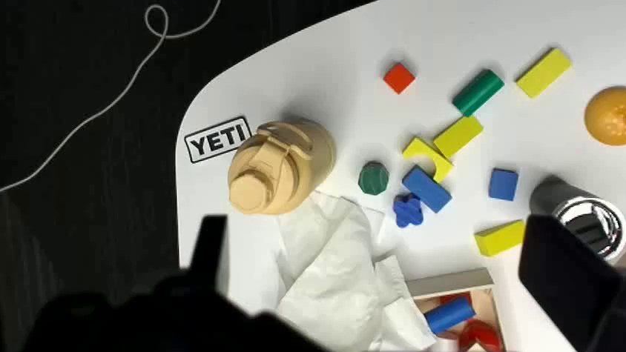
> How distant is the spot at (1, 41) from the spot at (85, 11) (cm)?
32 centimetres
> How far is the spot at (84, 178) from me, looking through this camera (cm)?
168 centimetres
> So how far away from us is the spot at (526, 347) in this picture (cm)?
75 centimetres
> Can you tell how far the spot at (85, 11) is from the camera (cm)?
159 centimetres
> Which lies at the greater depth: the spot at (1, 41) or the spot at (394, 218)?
the spot at (1, 41)
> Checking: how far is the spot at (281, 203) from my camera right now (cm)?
60 centimetres
